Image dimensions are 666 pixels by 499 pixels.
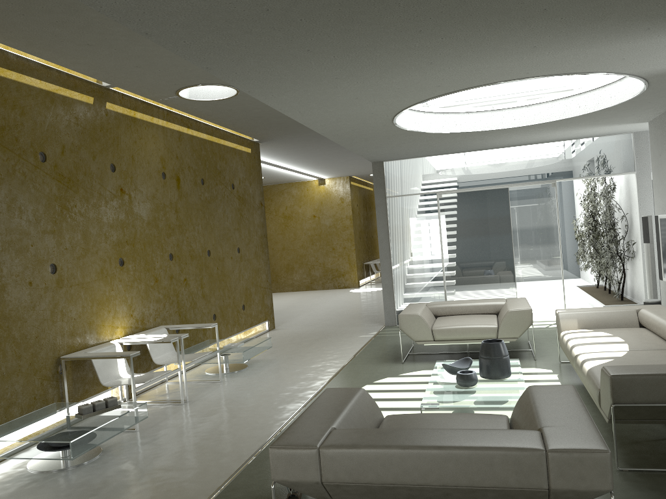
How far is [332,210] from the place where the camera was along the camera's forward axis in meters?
17.0

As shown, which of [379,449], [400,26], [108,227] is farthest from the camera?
[108,227]

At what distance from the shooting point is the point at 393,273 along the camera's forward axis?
9432 millimetres

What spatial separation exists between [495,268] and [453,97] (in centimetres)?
342

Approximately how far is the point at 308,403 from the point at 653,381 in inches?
118

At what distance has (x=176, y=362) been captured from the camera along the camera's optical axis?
19.6 ft

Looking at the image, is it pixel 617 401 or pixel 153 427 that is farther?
pixel 153 427

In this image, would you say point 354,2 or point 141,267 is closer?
point 354,2

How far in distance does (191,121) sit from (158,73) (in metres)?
2.11

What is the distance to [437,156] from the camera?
918 centimetres

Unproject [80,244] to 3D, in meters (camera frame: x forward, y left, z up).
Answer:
(5.52, 2.42, 0.05)

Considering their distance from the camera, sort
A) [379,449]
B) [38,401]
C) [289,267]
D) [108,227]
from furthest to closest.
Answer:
[289,267], [108,227], [38,401], [379,449]

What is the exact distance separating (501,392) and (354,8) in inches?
121

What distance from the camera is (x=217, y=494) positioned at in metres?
3.54

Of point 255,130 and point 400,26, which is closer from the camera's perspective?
point 400,26

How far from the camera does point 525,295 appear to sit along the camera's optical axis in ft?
29.1

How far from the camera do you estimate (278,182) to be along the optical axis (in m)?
17.0

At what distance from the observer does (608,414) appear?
354cm

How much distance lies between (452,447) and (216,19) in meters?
2.40

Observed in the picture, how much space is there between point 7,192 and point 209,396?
270 cm

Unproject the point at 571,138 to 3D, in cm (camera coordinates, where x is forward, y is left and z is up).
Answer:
(860, -355, 165)

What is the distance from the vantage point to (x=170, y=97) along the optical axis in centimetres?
670

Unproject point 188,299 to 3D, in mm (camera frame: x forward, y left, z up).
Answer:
(7399, 1856, -647)
